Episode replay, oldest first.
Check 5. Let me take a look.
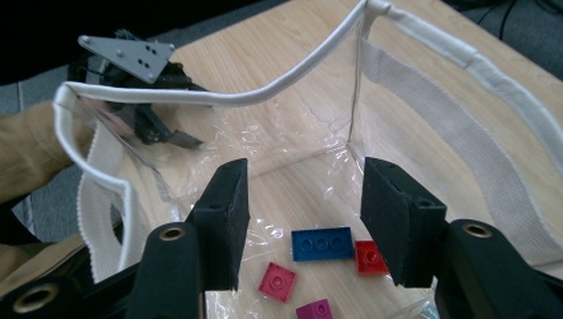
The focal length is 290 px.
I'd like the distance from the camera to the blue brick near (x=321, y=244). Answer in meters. 0.307
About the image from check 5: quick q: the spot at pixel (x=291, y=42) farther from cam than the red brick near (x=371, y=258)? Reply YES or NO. YES
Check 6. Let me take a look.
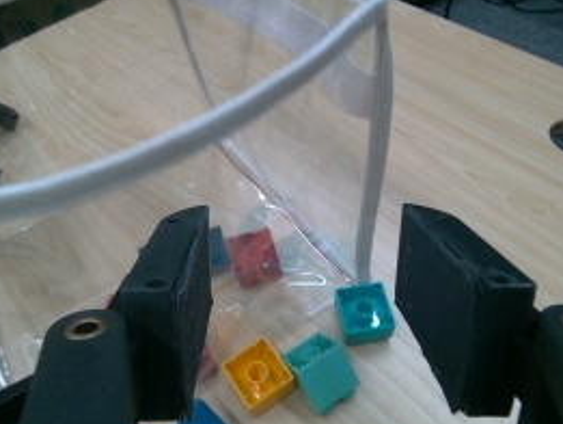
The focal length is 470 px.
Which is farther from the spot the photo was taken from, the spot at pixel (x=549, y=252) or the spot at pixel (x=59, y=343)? spot at pixel (x=549, y=252)
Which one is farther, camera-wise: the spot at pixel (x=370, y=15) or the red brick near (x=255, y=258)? red brick near (x=255, y=258)
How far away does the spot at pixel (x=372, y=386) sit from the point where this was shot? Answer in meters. 0.292
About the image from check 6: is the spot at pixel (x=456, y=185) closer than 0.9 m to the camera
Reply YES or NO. YES
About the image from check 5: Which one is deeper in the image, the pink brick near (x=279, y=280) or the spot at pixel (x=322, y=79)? spot at pixel (x=322, y=79)
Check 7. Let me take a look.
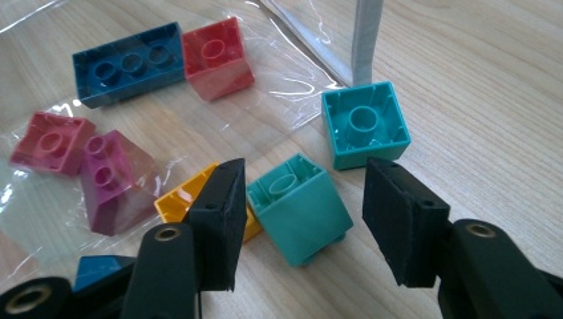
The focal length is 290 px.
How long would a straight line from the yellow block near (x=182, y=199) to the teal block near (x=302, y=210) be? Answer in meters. 0.052
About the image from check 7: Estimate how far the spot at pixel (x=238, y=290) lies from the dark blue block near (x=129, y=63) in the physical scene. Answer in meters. 0.138
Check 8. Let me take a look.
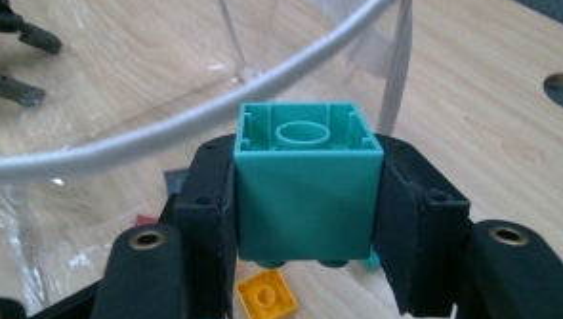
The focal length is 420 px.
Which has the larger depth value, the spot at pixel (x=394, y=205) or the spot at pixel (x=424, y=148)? spot at pixel (x=424, y=148)
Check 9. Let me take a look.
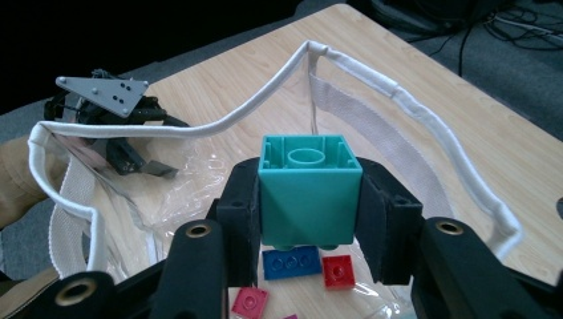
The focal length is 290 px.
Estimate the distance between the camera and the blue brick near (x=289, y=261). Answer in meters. 0.321
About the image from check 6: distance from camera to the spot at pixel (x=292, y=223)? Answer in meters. 0.370
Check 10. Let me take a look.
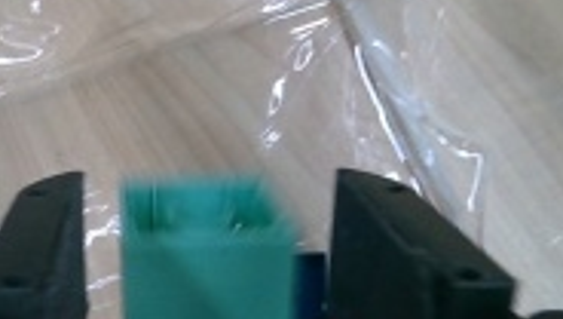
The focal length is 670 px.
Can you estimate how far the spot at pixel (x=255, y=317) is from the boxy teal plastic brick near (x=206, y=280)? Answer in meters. 0.009
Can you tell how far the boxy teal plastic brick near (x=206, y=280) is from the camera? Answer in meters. 0.092
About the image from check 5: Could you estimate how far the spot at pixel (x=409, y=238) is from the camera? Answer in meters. 0.072
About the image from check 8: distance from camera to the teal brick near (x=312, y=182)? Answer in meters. 0.090
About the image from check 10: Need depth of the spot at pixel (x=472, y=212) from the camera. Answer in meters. 0.289
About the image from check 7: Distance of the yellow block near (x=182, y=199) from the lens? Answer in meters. 0.123
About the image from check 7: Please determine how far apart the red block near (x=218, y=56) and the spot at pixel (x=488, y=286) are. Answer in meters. 0.138
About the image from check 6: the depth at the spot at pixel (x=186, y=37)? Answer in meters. 0.340
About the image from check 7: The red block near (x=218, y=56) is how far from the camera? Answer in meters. 0.145
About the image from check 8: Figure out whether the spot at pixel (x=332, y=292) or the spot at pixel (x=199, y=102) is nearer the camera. spot at pixel (x=332, y=292)
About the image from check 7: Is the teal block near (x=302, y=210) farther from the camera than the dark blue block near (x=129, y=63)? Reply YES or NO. NO
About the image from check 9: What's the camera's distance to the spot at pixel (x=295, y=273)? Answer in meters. 0.317
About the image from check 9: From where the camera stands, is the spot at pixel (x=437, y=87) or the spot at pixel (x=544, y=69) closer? spot at pixel (x=437, y=87)
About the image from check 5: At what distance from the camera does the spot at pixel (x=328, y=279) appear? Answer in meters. 0.300
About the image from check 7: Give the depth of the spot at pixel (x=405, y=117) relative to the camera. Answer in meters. 0.148
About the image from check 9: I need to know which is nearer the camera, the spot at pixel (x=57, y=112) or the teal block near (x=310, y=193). teal block near (x=310, y=193)
